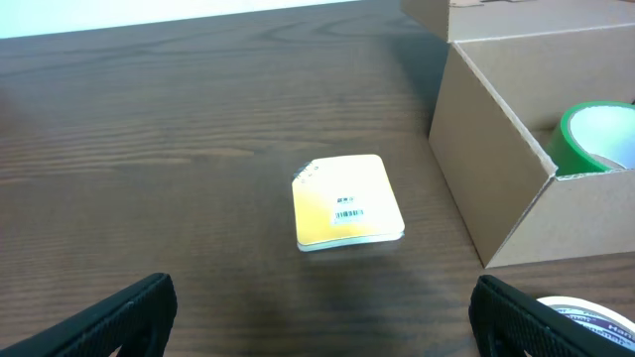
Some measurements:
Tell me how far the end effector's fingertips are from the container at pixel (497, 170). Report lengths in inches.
~6.0 inches
